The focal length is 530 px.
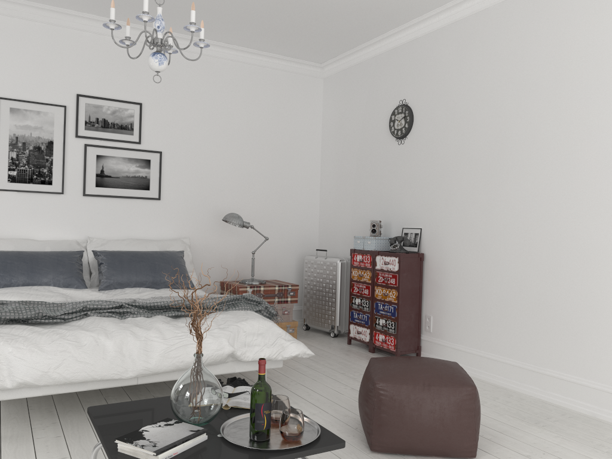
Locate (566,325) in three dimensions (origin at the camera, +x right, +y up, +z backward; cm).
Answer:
(173, -63, -351)

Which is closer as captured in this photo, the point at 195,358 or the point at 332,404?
the point at 195,358

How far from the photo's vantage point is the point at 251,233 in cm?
582

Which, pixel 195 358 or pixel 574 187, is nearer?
pixel 195 358

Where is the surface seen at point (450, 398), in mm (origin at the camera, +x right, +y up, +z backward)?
(707, -827, -2597)

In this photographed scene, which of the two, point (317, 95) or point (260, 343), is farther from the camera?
point (317, 95)

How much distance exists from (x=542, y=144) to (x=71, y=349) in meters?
3.27

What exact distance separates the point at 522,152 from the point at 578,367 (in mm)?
1517

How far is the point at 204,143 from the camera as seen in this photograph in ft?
18.2

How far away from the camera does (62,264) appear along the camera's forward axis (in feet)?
14.2

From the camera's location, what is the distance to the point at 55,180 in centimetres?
483

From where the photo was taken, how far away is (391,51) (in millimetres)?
5164

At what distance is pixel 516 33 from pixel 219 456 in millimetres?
3563

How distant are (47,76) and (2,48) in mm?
402

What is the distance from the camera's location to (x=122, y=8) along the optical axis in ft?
15.5

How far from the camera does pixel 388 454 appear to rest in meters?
2.66

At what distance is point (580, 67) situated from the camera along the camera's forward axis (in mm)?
3471

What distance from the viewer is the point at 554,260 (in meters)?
3.59

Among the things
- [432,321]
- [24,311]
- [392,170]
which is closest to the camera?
[24,311]

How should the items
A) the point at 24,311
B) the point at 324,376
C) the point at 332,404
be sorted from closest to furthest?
the point at 24,311, the point at 332,404, the point at 324,376

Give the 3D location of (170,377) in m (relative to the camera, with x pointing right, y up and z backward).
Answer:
(-0.79, -0.86, -3.09)

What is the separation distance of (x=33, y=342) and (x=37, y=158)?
254cm

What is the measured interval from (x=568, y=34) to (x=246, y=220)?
3505mm
